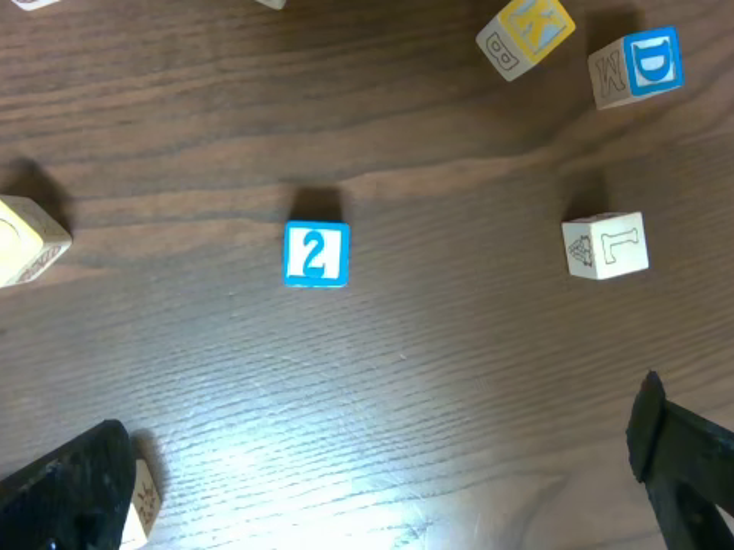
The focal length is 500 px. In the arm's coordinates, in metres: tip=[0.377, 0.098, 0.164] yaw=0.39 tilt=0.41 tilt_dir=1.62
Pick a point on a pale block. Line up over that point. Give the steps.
Pale block: pixel (6, 239)
Spot straight below the gripper: (325, 324)
Offset right in the image ≈ -0.138 m
Offset up in the image ≈ 0.044 m
Image right, in the arm's axes = (cos(yaw), sin(yaw)) = (cos(0.39), sin(0.39)) = (0.925, 0.380)
Image up, in the arm's axes = (-sin(yaw), cos(yaw)) = (-0.380, 0.925)
Move = offset right × image right + offset up × image up = -0.138 × (0.925, 0.380) + 0.044 × (-0.380, 0.925) = (-0.144, -0.012) m
Goal = tip + move = (0.377, 0.098) + (-0.144, -0.012) = (0.233, 0.086) m
Distance to move = √((-0.144)² + (-0.012)²) = 0.144 m
Lined up to begin with (within 0.02 m)? 0.144 ≥ 0.02, so no
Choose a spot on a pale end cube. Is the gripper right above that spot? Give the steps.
Pale end cube: pixel (147, 503)
Spot straight below the gripper: (325, 324)
Offset right in the image ≈ -0.089 m
Offset up in the image ≈ -0.087 m
Image right, in the arm's axes = (cos(yaw), sin(yaw)) = (cos(0.39), sin(0.39)) = (0.925, 0.380)
Image up, in the arm's axes = (-sin(yaw), cos(yaw)) = (-0.380, 0.925)
Move = offset right × image right + offset up × image up = -0.089 × (0.925, 0.380) + (-0.087) × (-0.380, 0.925) = (-0.049, -0.114) m
Goal = tip + move = (0.377, 0.098) + (-0.049, -0.114) = (0.328, -0.016) m
Distance to move = √((-0.049)² + (-0.114)²) = 0.124 m
Lined up (within 0.02 m)? 0.124 ≥ 0.02, so no
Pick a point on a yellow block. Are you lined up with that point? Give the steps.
Yellow block: pixel (537, 38)
Spot straight below the gripper: (325, 324)
Offset right in the image ≈ 0.098 m
Offset up in the image ≈ 0.142 m
Image right, in the arm's axes = (cos(yaw), sin(yaw)) = (cos(0.39), sin(0.39)) = (0.925, 0.380)
Image up, in the arm's axes = (-sin(yaw), cos(yaw)) = (-0.380, 0.925)
Move = offset right × image right + offset up × image up = 0.098 × (0.925, 0.380) + 0.142 × (-0.380, 0.925) = (0.037, 0.169) m
Goal = tip + move = (0.377, 0.098) + (0.037, 0.169) = (0.414, 0.267) m
Distance to move = √(0.037² + 0.169²) = 0.173 m
Lined up (within 0.02 m)? 0.173 ≥ 0.02, so no
